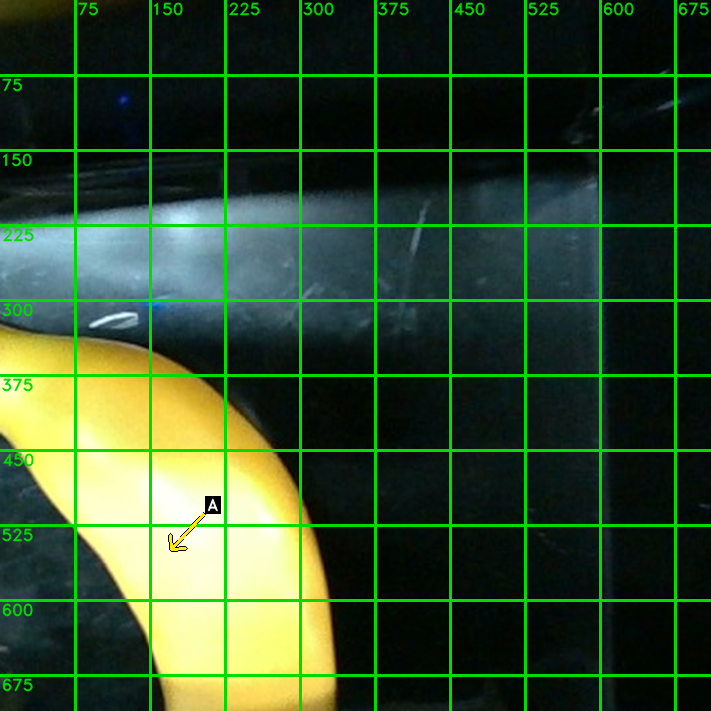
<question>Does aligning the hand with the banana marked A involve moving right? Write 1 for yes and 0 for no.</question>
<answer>0</answer>
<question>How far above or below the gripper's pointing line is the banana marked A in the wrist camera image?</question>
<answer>up: 38 mm</answer>
